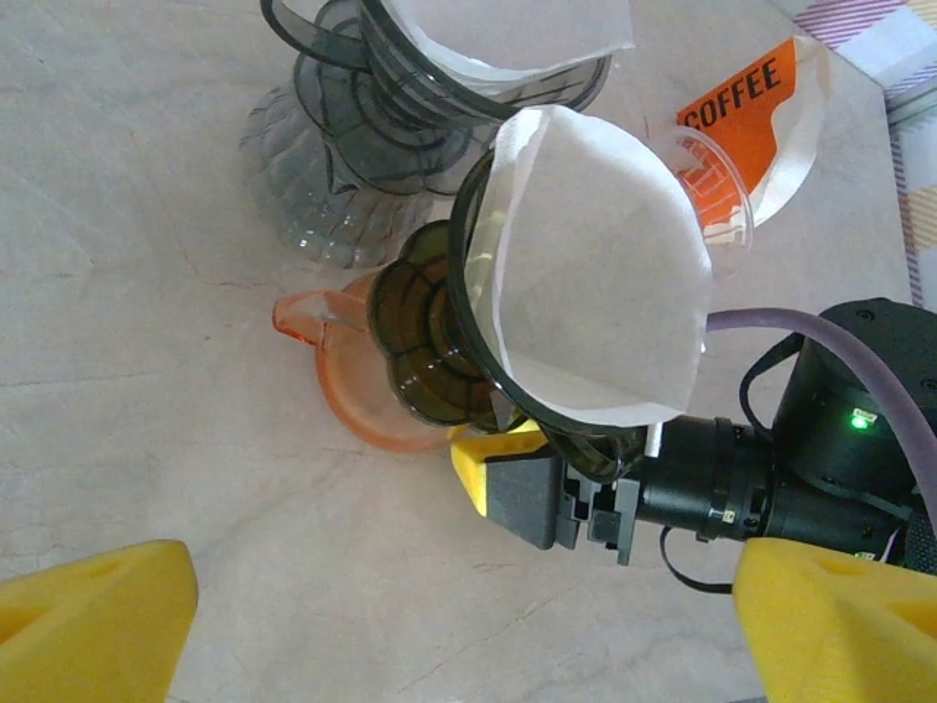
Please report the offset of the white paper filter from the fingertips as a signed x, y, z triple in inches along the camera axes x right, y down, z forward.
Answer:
(1.8, -2.4, 4.3)
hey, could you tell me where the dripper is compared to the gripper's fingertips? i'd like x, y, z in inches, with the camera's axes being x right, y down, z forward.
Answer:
(-0.6, -2.0, 5.7)
